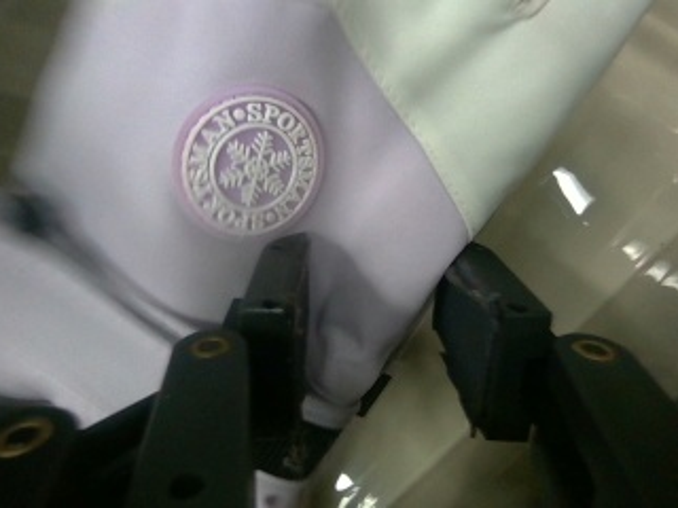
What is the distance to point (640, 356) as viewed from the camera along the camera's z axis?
0.466 feet

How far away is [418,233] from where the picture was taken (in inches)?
3.43

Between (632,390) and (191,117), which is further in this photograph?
(191,117)

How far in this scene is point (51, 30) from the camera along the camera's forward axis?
0.464 feet

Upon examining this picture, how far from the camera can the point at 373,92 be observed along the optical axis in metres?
0.085

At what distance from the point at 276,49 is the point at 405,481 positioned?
132mm

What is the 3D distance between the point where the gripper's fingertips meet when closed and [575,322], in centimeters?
7.7

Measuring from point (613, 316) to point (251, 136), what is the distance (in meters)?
0.125

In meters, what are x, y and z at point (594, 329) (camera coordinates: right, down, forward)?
(0.080, 0.024, 0.145)

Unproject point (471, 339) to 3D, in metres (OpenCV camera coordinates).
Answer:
(0.023, 0.015, 0.081)

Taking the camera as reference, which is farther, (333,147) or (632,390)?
(333,147)

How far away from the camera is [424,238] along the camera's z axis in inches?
3.43

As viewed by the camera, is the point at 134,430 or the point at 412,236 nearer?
the point at 134,430

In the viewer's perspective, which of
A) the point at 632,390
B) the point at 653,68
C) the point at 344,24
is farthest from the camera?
the point at 653,68

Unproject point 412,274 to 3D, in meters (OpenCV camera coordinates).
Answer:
(0.014, 0.004, 0.089)

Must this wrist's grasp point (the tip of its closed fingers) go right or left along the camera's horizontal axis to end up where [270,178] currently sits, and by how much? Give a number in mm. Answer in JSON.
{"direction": "left", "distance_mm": 19}

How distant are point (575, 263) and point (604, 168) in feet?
0.109

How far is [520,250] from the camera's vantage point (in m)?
0.152

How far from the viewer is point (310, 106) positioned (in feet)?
0.278

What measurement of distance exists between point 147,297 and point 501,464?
118 mm

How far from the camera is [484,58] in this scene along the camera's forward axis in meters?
0.083

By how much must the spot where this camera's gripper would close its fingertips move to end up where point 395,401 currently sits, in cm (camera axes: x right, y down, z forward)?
(1.2, 4.2, 3.9)

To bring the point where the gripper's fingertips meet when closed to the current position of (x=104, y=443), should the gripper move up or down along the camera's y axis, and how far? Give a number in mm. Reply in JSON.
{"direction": "down", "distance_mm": 19}

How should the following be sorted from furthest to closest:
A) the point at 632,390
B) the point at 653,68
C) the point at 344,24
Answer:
the point at 653,68, the point at 344,24, the point at 632,390

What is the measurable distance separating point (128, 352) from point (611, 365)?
90 mm

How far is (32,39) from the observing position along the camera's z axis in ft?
0.457

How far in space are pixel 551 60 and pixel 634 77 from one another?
0.310ft
